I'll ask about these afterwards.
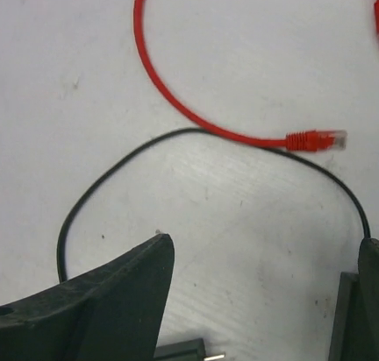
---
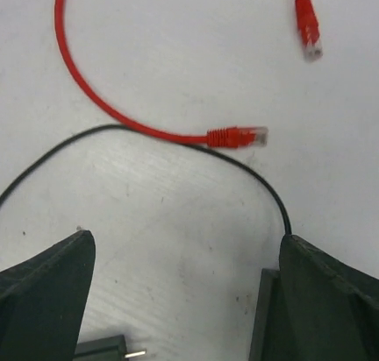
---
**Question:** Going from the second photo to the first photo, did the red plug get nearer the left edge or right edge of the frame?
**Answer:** right edge

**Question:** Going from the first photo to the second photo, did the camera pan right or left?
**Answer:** right

